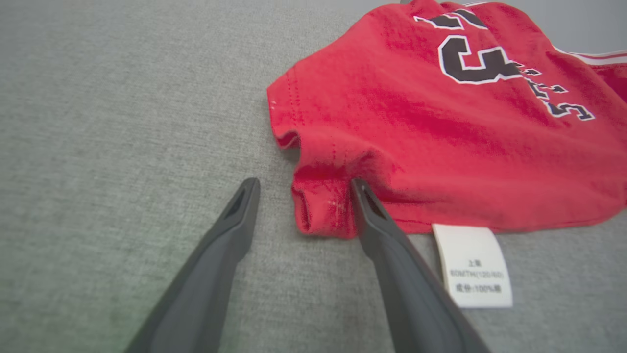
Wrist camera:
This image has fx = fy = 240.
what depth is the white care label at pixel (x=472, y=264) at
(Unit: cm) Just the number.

9.6

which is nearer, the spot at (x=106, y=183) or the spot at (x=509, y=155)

spot at (x=106, y=183)

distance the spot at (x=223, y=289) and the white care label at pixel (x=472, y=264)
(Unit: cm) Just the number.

9.5

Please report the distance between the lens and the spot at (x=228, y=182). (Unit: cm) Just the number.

10.3

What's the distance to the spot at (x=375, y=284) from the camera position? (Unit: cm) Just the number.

9.0

